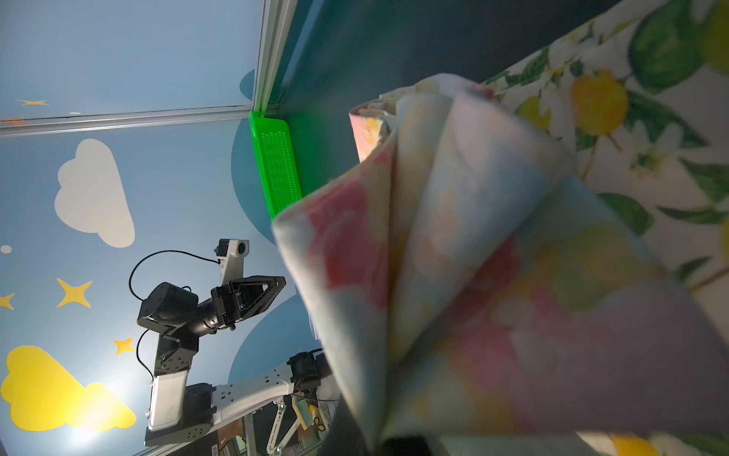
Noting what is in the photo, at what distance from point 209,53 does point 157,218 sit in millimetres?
539

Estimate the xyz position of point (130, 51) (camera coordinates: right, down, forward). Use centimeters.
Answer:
(-43.9, -27.8, 47.5)

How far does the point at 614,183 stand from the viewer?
113 mm

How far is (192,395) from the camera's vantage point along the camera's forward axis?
59.6 cm

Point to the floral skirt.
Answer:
(473,276)

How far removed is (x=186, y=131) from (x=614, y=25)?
3.271 feet

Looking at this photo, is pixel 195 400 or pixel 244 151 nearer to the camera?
pixel 195 400

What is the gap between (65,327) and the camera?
0.726m

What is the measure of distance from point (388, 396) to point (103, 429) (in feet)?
3.983

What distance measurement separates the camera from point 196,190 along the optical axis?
0.842m

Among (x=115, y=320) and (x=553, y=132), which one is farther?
(x=115, y=320)

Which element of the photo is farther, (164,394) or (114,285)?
(114,285)

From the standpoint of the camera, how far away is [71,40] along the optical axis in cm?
42.4

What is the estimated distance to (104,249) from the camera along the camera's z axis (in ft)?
2.458

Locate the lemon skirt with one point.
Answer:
(631, 118)

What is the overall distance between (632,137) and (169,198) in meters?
1.016

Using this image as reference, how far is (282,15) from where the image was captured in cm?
31.3

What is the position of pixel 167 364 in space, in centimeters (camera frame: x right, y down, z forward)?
(-36.3, 26.2, 46.7)

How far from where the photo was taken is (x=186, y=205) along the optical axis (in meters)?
0.831
